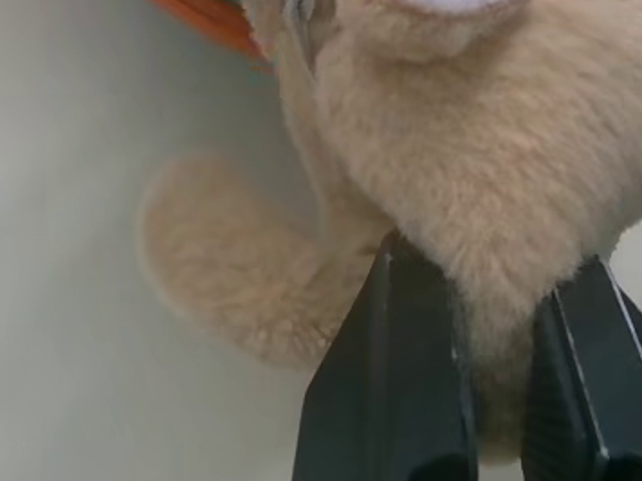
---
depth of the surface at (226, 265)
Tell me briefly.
The surface at (226, 265) sits about 4.2 inches away.

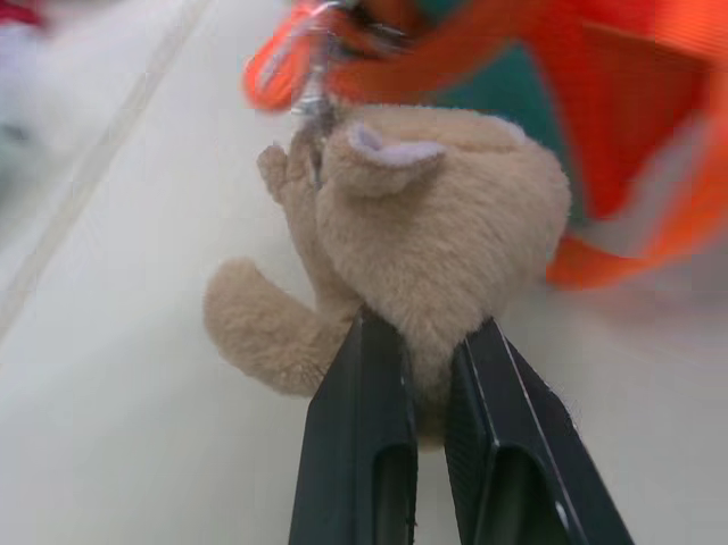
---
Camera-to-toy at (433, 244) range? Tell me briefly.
It's about 3.0 inches away.

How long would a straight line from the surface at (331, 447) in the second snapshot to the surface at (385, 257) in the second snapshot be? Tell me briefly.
It's about 1.3 inches.

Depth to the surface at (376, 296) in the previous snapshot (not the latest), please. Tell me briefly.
I'd estimate 2.9 inches.

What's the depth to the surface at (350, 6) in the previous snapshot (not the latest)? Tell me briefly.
Somewhere near 2.9 inches.

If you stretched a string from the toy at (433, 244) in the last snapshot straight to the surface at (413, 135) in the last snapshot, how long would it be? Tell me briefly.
roughly 0.9 inches

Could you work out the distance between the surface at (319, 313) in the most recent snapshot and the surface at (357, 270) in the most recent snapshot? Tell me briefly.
approx 0.9 inches

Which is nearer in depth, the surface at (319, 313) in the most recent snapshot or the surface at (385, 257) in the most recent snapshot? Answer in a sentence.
The surface at (385, 257) in the most recent snapshot is closer.

